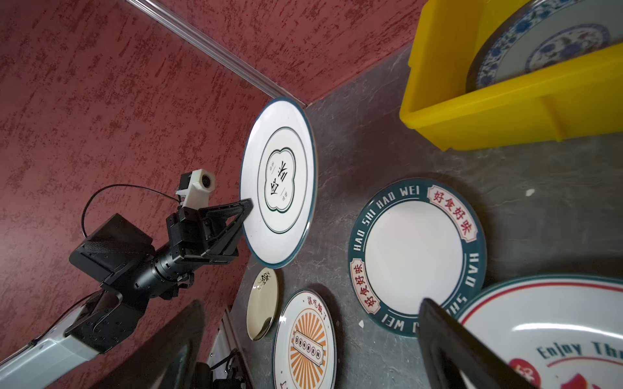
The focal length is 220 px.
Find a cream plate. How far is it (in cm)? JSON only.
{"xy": [548, 322], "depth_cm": 16.4}
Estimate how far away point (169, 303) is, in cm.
68.5
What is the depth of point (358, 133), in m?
0.475
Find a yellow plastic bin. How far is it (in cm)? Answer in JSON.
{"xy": [563, 101], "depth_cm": 16.0}
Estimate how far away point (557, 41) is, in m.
0.220
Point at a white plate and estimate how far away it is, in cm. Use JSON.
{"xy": [277, 174], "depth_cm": 26.0}
